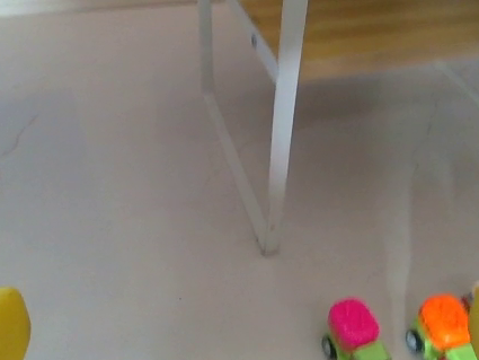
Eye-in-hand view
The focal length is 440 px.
Compared with the white shelf leg at (291, 43), which side edge of the frame is the orange-topped truck at (445, 345) farther from, left or right? -> Left
Suppose a straight sweep across the picture passes the pink-topped truck at (358, 351) and then the orange-topped truck at (445, 345). Does it end on the left or right side? -> Right
If the wrist camera were remounted upside down, on which side of the gripper would the pink-topped truck at (358, 351) show up in its photos, left or right? -> Left
